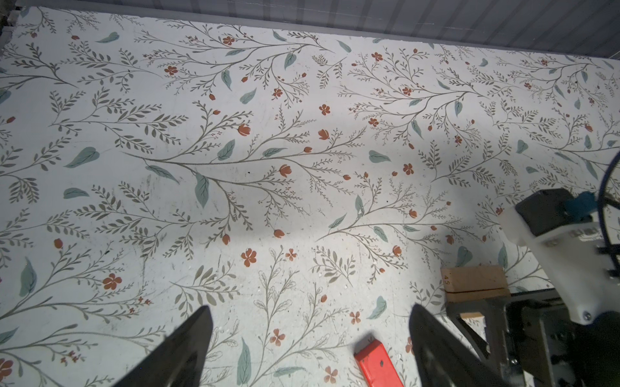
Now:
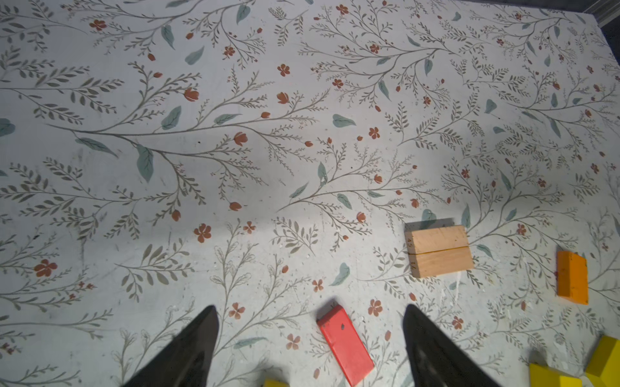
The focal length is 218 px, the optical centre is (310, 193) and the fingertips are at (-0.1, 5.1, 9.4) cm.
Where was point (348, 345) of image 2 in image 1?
[387, 383]
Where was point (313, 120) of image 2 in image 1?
[350, 155]
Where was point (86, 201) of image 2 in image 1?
[150, 222]
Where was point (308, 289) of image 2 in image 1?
[346, 320]
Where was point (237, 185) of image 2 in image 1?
[281, 213]
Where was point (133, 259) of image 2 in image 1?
[187, 278]
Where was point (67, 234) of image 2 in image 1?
[132, 251]
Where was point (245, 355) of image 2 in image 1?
[284, 384]
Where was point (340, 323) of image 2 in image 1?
[379, 360]
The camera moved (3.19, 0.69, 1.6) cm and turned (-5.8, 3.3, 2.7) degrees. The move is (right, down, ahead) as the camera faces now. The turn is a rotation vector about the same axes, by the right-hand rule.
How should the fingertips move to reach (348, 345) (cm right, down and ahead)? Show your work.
In image 1: (387, 383)
Lens distortion: small
With the camera's turn undone = (387, 383) rotated by (5.8, -3.3, -2.7) degrees = (375, 341)
Parallax in x = 375 - 348 = 27 px
Pixels from centre = 375 - 310 = 65 px
Depth = (focal length * move right - pixels from centre * move ahead) / parallax = (218 * 3.19 - 65 * 1.6) / 27 = (695.42 - 104) / 27 = 591.42 / 27 = 21.9 cm
Right of the camera ≈ 3.8 cm
Down from the camera ≈ 14.3 cm
From the fingertips = (right, down, depth) - fingertips = (3.8, 14.3, 21.9) - (-0.1, 5.1, 9.4) = (3.9, 9.2, 12.5) cm
Between the fingers? no
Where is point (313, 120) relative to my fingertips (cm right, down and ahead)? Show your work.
In image 1: (350, 155)
Lens distortion: small
With the camera's turn undone = (350, 155) rotated by (5.8, -3.3, -2.7) degrees = (336, 131)
Parallax in x = 336 - 313 = 23 px
Pixels from centre = 336 - 310 = 26 px
Depth = (focal length * move right - pixels from centre * move ahead) / parallax = (218 * 3.19 - 26 * 1.6) / 23 = (695.42 - 41.6) / 23 = 653.82 / 23 = 28.4 cm
Right of the camera ≈ 0.3 cm
Down from the camera ≈ -8.9 cm
From the fingertips = (right, down, depth) - fingertips = (0.3, -8.9, 28.4) - (-0.1, 5.1, 9.4) = (0.4, -14.0, 19.0) cm
Between the fingers? no
